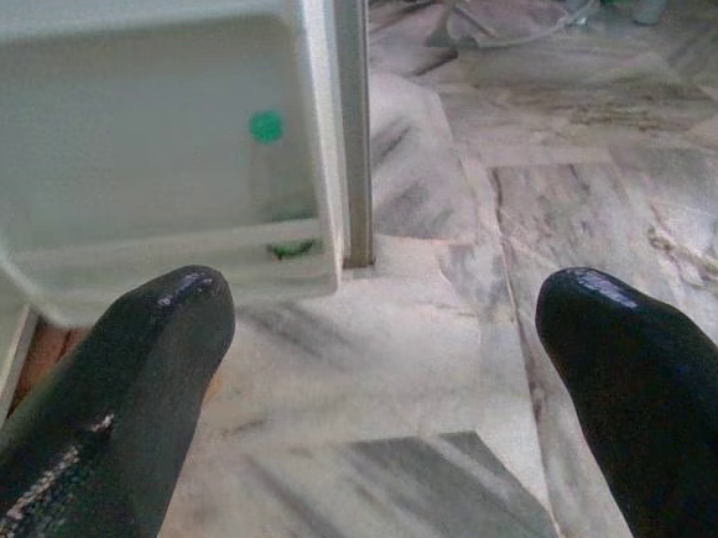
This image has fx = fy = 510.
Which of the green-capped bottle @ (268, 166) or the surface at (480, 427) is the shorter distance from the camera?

the green-capped bottle @ (268, 166)

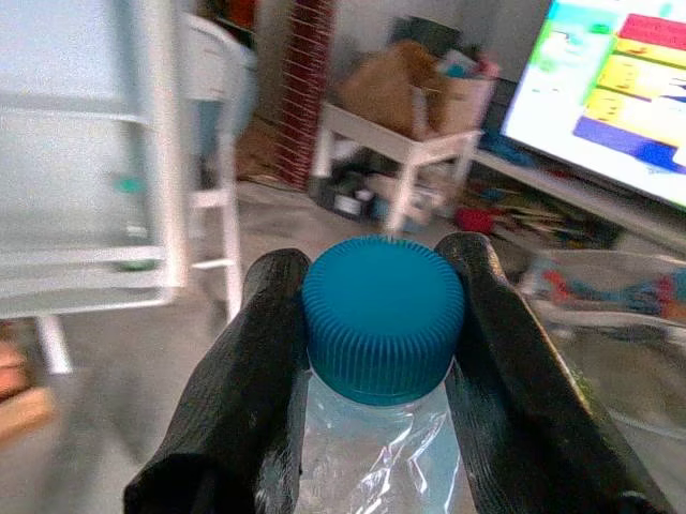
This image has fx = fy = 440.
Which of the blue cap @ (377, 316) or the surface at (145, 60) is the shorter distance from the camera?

the blue cap @ (377, 316)

